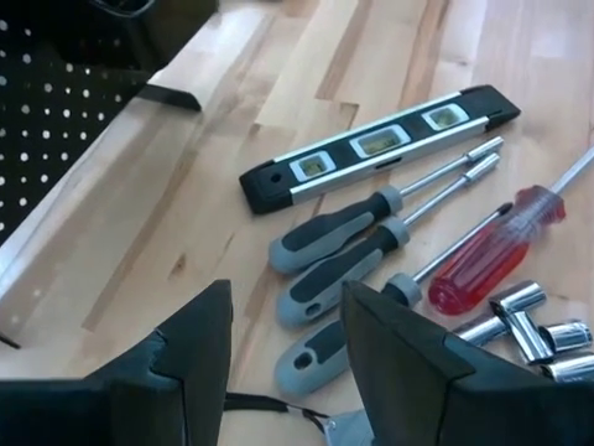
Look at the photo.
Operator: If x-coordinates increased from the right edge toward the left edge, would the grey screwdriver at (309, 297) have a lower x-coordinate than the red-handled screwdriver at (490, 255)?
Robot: No.
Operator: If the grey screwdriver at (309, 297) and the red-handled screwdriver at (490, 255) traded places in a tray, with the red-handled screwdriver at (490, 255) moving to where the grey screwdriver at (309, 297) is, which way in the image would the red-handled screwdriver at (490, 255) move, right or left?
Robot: Left.
